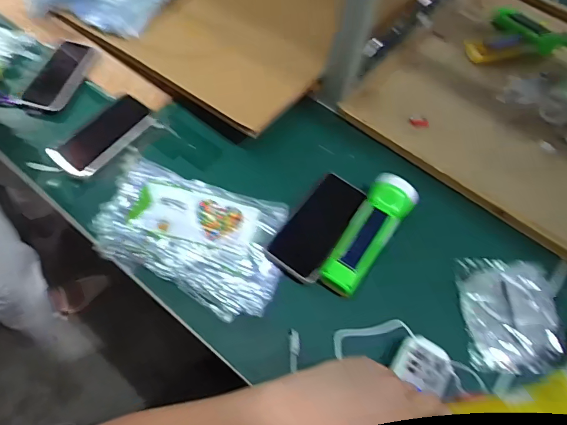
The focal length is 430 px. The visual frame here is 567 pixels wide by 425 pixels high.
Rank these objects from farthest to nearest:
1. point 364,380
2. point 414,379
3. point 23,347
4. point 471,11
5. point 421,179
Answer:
point 23,347 → point 471,11 → point 421,179 → point 414,379 → point 364,380

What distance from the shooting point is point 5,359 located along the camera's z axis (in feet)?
3.660

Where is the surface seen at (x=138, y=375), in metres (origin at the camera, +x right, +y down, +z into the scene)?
(-0.386, 0.432, 1.109)

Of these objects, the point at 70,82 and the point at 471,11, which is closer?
the point at 70,82

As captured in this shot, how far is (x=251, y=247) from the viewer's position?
0.553 m

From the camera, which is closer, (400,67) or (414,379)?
(414,379)

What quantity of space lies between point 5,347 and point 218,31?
1034mm

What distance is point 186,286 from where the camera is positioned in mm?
527

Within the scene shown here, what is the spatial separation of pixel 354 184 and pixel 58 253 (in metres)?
0.963

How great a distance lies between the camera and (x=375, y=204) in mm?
572

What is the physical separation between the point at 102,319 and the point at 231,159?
744mm

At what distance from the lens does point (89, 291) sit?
1254 mm

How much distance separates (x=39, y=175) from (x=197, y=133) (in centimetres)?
23.8

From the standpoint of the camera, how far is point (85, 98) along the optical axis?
2.136 feet

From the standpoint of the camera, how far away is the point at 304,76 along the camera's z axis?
0.640 m

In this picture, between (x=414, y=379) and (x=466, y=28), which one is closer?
(x=414, y=379)

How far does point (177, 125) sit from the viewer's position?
2.129ft

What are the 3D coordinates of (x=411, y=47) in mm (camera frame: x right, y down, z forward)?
(221, -288, 772)

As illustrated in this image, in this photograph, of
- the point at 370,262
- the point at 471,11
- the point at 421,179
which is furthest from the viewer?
the point at 471,11

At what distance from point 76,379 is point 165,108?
0.882 meters

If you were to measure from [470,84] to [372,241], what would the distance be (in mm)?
410

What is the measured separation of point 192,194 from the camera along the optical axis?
1.896 feet

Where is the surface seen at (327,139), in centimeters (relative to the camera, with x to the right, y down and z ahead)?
(6.4, -11.0, 65.2)
